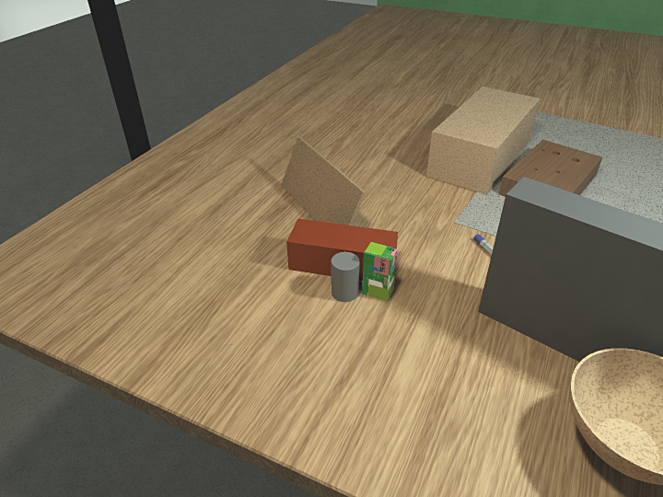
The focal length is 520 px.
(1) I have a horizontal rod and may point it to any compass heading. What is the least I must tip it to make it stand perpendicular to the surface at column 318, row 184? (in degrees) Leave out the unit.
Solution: 25
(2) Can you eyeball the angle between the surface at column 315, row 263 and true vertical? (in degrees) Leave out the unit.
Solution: 0
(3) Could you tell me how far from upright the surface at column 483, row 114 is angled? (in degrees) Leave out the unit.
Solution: 90
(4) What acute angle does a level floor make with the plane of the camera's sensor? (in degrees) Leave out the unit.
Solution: 51
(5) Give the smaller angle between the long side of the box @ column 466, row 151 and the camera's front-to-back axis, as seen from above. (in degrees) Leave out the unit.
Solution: 34
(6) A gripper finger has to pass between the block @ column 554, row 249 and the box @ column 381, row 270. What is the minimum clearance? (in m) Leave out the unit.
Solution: 0.100
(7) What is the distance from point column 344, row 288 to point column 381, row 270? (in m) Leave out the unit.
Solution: 0.048
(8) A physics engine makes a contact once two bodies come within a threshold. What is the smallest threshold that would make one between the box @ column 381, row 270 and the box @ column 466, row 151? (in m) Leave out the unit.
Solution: 0.261
